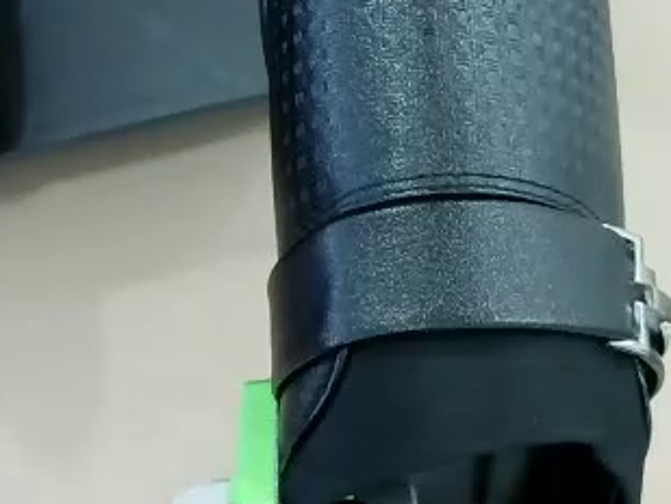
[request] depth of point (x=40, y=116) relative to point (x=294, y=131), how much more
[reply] 230 mm
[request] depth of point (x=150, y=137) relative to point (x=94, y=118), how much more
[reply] 66 mm
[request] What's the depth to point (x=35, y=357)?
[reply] 405 mm
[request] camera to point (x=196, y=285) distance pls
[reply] 416 mm
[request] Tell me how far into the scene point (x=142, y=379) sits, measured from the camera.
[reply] 404 mm
